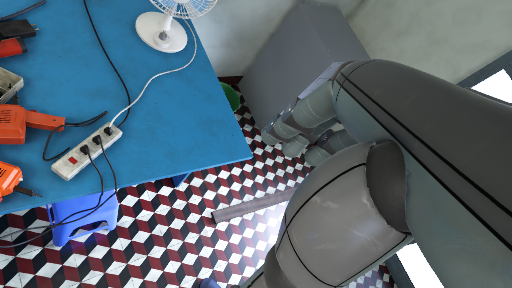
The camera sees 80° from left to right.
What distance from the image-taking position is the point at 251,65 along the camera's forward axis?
229.5 centimetres

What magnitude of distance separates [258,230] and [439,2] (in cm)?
174.7

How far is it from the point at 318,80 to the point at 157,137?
1.152 metres

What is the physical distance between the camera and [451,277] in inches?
2.48

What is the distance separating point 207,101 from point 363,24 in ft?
4.991

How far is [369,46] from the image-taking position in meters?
2.177

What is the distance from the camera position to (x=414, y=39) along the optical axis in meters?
1.938

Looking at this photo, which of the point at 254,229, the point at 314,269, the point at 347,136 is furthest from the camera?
the point at 254,229

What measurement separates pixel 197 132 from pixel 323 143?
942mm

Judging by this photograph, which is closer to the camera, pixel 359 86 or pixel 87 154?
pixel 359 86

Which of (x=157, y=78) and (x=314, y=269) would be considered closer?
(x=314, y=269)

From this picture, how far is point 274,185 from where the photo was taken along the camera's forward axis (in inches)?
84.94

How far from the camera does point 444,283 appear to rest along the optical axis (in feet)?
0.219

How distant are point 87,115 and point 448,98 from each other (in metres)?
1.050

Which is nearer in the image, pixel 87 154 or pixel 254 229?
pixel 87 154

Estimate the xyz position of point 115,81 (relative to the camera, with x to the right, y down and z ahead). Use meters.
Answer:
(-0.487, -0.217, 1.060)

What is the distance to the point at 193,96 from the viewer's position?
120.1 centimetres

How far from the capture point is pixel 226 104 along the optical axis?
1268 millimetres

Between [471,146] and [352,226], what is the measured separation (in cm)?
3.6

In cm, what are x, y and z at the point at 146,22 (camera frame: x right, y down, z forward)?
(-43.9, -48.7, 122.4)

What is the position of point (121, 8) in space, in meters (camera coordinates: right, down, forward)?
(-0.540, -0.544, 1.227)

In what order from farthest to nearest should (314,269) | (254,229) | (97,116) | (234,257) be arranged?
(254,229) → (234,257) → (97,116) → (314,269)

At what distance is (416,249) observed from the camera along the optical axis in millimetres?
2153
